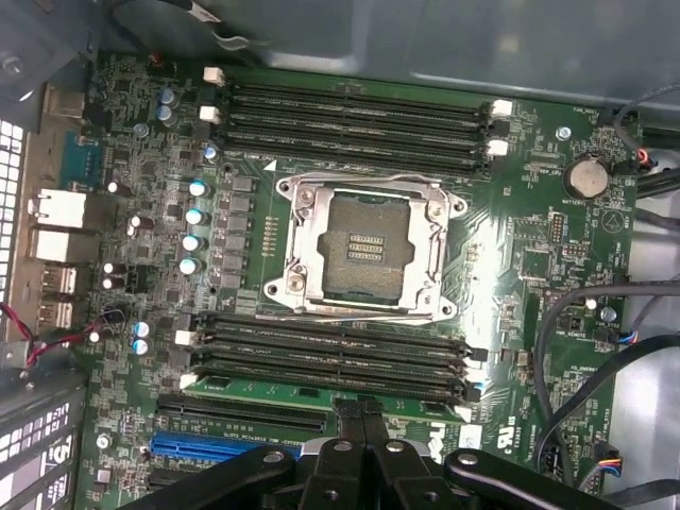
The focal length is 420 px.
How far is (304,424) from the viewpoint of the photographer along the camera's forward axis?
22.6 centimetres

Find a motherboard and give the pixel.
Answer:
(532, 244)

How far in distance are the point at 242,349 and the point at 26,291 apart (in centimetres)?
11.0

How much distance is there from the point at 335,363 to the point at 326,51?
0.545 feet

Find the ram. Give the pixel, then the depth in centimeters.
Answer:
[318, 390], 22.2 centimeters

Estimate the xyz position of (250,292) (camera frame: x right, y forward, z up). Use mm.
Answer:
(-49, 231, -18)

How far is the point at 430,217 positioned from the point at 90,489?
0.24 m

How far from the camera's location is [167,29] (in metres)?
0.20

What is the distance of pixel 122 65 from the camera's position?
233 mm

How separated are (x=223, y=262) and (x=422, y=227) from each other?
4.26 inches

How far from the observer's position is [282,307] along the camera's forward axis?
230 mm

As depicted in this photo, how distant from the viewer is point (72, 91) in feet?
0.70

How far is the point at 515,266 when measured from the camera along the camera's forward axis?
9.04 inches

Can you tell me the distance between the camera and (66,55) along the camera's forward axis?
0.18 m

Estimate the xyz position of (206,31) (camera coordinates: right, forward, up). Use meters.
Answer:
(-0.065, 0.204, 0.112)

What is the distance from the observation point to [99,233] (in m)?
0.23
